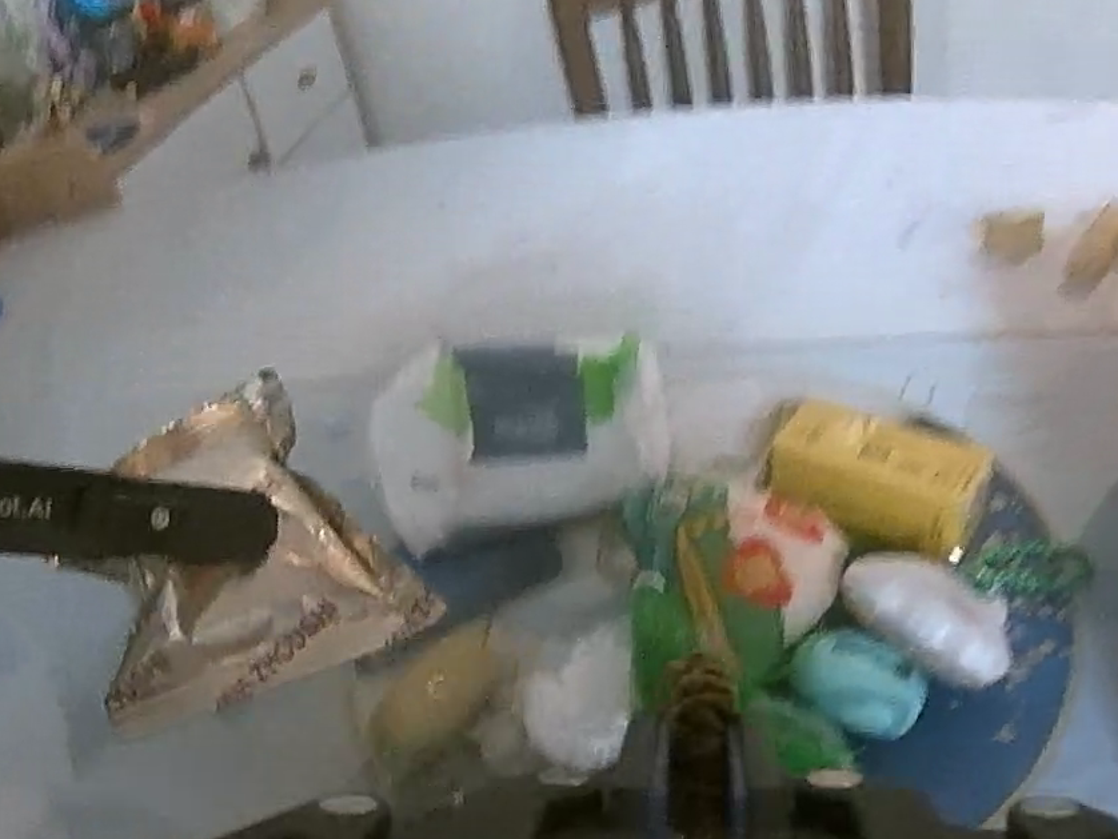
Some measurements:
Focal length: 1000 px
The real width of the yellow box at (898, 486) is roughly 4.3 centimeters.
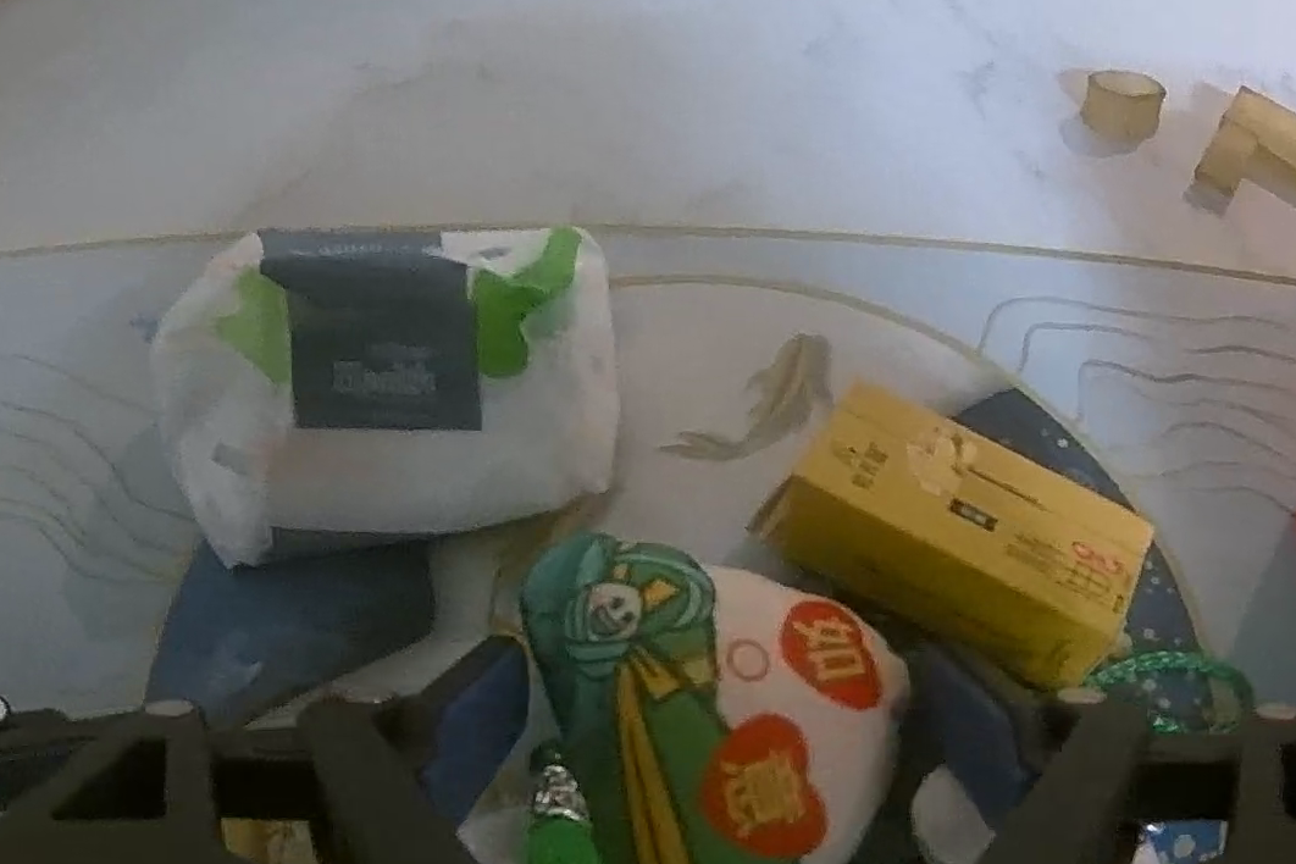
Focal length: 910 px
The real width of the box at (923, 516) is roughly 3.9 centimeters.
